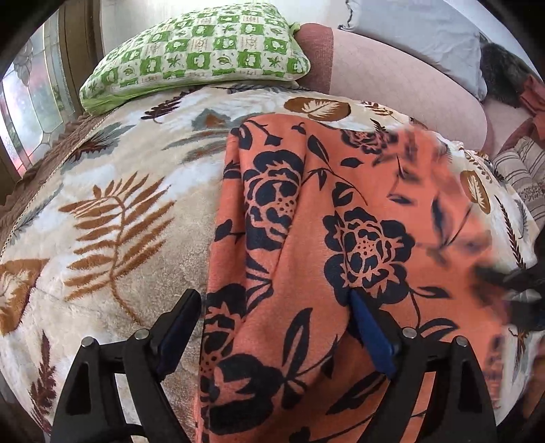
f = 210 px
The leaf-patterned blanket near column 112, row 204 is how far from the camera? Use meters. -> 0.165 m
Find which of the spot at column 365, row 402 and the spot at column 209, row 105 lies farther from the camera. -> the spot at column 209, row 105
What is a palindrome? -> A palindrome is a word or phrase that reads the same forwards and backwards, such as "level".
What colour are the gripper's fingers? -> The gripper's fingers are black.
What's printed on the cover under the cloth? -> It has a print of leaves and fern-like fronds.
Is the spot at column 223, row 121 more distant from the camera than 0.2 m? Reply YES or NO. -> YES
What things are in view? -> A floral cloth, a leaf-patterned cover, several cushions, patterned glass at the left, black gripper fingers and part of a blurry hand are in view.
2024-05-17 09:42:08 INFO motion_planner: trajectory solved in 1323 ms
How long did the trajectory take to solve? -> 1323 ms
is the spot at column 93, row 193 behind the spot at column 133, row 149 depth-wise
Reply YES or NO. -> NO
